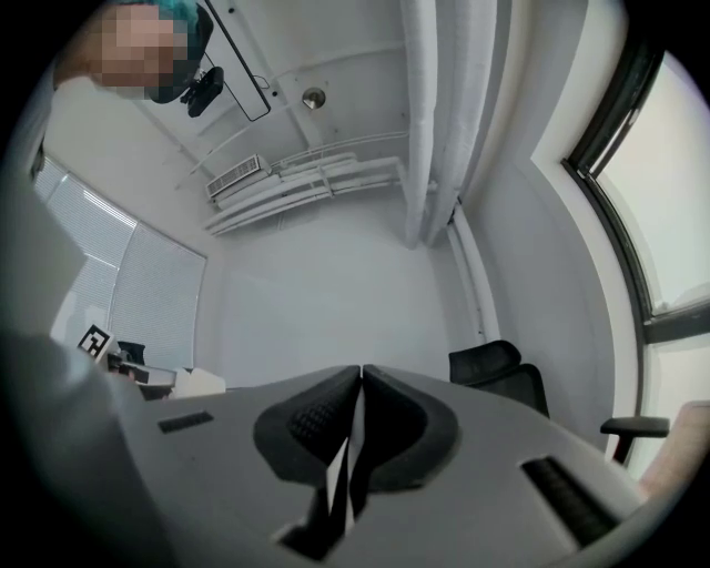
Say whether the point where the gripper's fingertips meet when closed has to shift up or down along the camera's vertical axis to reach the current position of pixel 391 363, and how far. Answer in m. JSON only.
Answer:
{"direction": "down", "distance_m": 0.692}

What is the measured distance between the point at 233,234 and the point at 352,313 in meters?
2.601

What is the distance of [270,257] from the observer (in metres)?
2.093

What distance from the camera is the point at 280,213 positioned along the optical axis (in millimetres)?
2364

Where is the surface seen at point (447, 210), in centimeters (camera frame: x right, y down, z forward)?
(66.8, -53.3, 113.1)

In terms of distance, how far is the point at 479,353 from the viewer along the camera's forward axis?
2.128 feet

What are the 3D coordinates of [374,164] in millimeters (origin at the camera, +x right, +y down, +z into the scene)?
(154, -1199, 1529)

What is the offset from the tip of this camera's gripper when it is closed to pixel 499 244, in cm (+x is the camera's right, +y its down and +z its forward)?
(98.3, -30.3, 84.7)

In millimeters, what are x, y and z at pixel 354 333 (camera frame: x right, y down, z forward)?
(-49, 506, 1555)

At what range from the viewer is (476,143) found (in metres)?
0.691

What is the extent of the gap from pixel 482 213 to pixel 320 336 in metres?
1.824

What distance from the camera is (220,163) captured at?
1791 mm

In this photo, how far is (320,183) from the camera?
1.818 metres

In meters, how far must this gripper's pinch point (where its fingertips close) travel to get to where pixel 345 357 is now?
1.549

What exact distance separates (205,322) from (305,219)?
2.051 m

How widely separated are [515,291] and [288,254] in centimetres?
227.5

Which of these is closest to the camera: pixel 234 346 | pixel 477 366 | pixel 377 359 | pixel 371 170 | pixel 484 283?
pixel 477 366

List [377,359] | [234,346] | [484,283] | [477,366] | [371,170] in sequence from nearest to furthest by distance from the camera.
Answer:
[477,366]
[484,283]
[377,359]
[371,170]
[234,346]

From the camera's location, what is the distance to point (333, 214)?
2100mm

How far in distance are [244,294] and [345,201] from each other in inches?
73.20

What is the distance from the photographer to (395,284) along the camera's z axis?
5.346ft

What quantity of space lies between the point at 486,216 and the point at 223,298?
10.591ft

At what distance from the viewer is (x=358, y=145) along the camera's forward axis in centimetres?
181.4

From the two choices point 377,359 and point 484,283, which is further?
point 377,359

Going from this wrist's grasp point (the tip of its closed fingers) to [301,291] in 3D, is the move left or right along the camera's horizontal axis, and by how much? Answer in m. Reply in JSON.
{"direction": "left", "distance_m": 0.649}

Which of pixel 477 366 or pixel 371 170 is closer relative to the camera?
pixel 477 366

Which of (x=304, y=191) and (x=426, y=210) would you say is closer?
(x=426, y=210)
